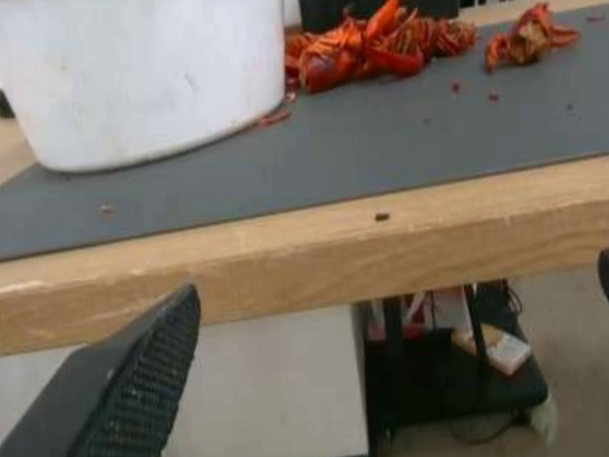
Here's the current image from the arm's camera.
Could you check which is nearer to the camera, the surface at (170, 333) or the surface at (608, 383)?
surface at (170, 333)
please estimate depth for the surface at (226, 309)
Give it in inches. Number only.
7.7
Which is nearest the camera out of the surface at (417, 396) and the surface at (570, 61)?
surface at (570, 61)
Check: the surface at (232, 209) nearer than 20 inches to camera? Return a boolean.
true
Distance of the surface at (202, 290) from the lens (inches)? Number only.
7.7
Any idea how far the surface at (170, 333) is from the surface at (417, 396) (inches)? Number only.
43.9
